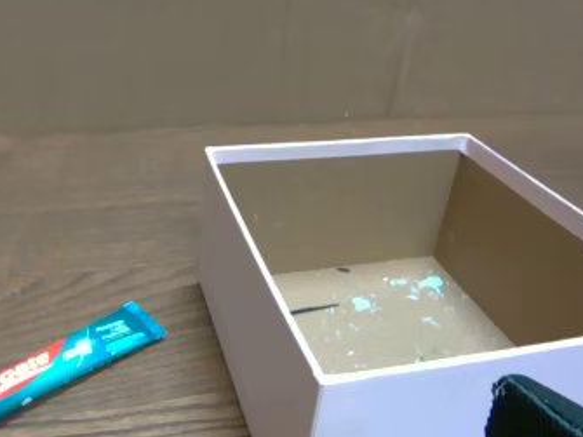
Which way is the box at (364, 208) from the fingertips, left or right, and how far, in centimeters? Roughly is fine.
I'd say 10 centimeters to the right.
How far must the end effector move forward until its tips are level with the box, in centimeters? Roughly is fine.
28 centimeters.
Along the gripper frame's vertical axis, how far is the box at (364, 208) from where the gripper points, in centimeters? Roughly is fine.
It's 11 centimeters down.
